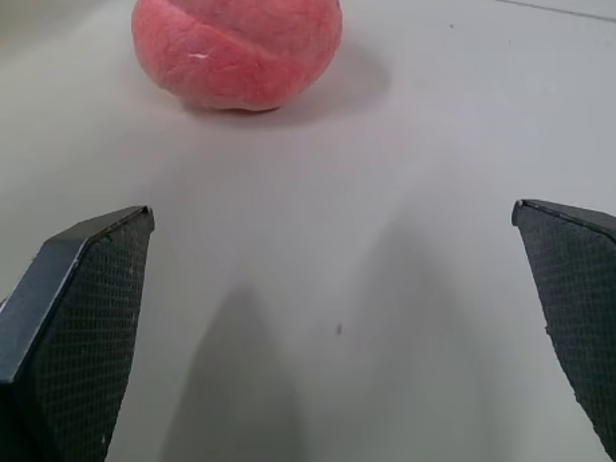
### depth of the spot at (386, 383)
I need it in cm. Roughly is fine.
~11 centimeters

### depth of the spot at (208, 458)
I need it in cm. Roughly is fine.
~10 centimeters

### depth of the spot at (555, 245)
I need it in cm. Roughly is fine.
~9 centimeters

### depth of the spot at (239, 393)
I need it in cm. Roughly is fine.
~11 centimeters

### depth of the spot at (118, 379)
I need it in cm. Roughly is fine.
~8 centimeters

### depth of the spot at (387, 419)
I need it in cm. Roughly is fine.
~11 centimeters

